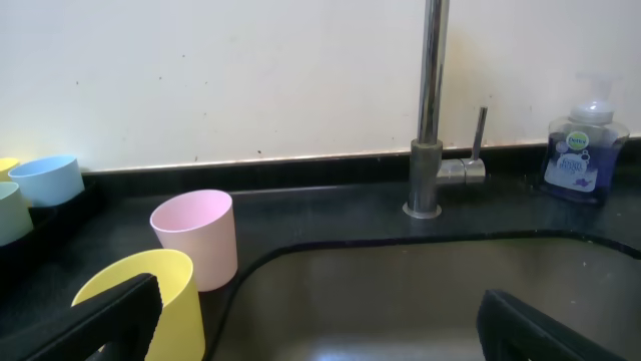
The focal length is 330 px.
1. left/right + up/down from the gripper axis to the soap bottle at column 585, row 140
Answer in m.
0.315 metres right, 0.064 metres down.
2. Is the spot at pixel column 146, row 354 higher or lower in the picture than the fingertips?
Lower.
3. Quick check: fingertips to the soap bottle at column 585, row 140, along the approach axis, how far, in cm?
About 30.7 centimetres.
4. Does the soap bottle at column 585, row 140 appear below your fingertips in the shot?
No.
